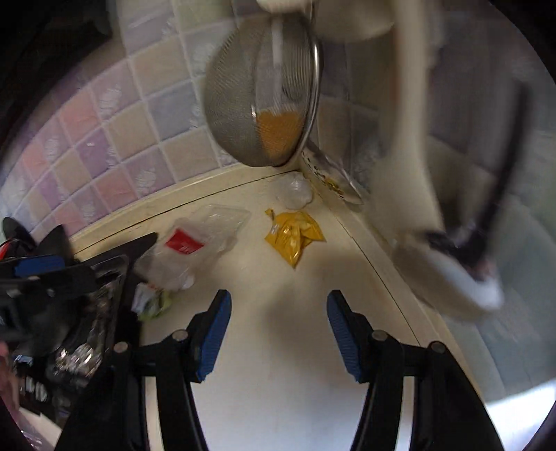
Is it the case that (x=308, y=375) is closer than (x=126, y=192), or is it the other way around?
(x=308, y=375)

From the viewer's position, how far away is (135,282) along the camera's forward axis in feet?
0.943

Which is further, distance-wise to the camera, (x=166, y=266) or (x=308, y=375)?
(x=166, y=266)

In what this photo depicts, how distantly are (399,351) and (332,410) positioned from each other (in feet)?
0.471

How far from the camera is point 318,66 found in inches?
3.46

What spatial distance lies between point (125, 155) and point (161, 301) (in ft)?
0.984

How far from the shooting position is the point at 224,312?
102 millimetres

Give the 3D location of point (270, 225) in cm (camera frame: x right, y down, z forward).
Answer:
(-1.3, -1.9, 33.2)

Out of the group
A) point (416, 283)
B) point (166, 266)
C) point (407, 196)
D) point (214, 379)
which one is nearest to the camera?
point (407, 196)

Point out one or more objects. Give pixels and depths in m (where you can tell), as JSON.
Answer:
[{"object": "green-and-white wrapper", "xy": [156, 302], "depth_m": 0.256}, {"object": "dark handle", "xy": [469, 264]}, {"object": "yellow packet", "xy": [294, 236], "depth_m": 0.258}, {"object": "metal mesh strainer", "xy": [261, 101]}, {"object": "red label", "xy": [183, 241], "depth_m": 0.280}]

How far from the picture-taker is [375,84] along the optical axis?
12.6 cm

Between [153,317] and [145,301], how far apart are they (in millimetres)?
27

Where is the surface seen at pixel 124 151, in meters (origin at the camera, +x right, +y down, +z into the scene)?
(-0.307, -0.172, 0.314)

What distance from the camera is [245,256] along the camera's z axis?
0.296 meters

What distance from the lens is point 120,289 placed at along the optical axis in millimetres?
273

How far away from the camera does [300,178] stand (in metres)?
0.326

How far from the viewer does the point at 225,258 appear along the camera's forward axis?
0.988ft

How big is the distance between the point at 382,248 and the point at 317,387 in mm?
162
